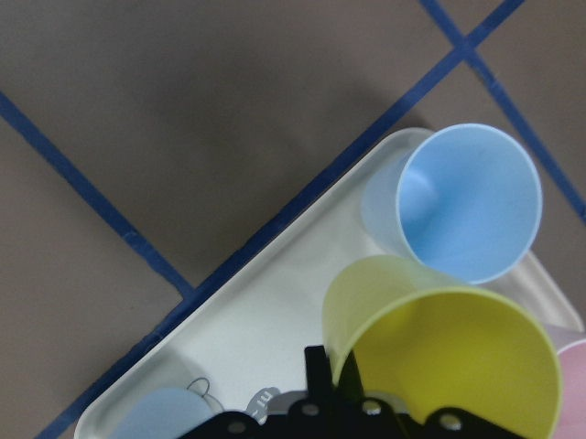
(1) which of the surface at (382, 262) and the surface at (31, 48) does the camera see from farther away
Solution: the surface at (31, 48)
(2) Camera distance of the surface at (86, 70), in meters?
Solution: 0.277 metres
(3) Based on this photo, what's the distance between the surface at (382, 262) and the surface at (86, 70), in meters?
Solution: 0.228 metres
